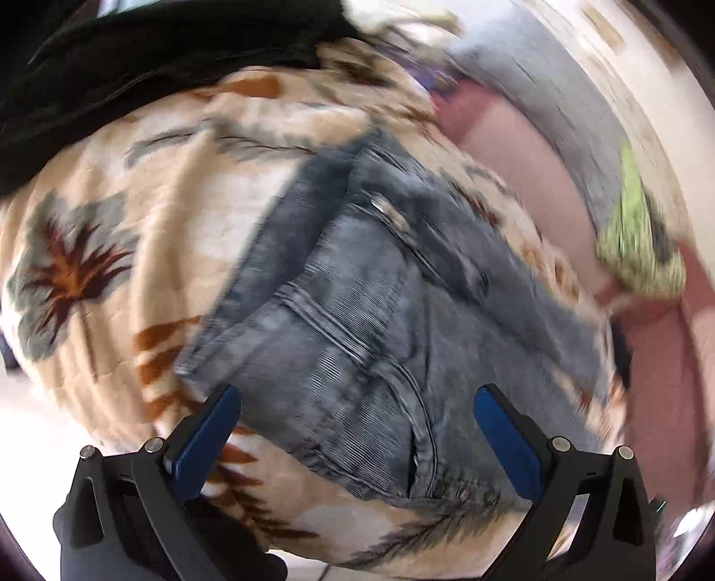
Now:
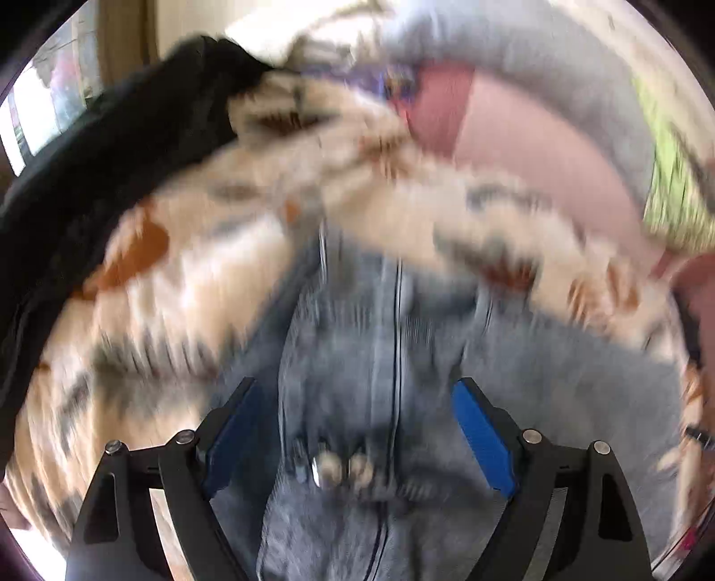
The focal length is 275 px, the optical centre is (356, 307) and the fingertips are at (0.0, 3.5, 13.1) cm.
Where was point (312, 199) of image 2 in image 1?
[378, 115]
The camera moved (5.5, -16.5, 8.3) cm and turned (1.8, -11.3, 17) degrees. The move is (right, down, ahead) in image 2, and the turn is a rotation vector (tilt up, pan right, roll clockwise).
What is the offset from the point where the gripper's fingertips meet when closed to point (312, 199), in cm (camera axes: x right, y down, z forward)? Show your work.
Same point in image 1: (378, 115)
Lens distortion: too large to triangulate
Estimated depth ≈ 22.7 cm
Right of the camera ≈ -3.9 cm
Down from the camera ≈ -9.5 cm
Offset = (right, down, depth) − fingertips = (-3.9, -9.5, 22.7) − (0.0, 3.5, 13.1) = (-3.9, -13.0, 9.6) cm
Would the fingertips close on that exact spot? no
